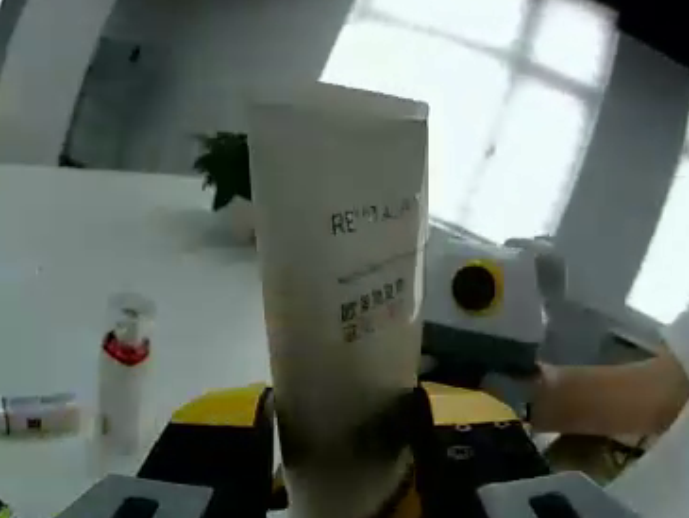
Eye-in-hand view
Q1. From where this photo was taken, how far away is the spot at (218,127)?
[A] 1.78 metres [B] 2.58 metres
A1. [B] 2.58 metres

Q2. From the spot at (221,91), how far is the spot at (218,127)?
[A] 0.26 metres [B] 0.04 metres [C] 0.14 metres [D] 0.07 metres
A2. [A] 0.26 metres

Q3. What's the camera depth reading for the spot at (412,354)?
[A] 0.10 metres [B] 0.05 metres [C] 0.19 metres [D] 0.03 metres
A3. [A] 0.10 metres

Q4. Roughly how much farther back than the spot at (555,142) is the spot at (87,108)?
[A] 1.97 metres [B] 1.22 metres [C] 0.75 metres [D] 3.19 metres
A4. [C] 0.75 metres

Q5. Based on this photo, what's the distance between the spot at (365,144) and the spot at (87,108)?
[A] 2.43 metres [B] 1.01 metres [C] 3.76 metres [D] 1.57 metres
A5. [C] 3.76 metres

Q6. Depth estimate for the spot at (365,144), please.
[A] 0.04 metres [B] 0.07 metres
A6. [B] 0.07 metres

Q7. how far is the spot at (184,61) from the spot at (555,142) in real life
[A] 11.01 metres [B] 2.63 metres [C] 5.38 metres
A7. [B] 2.63 metres

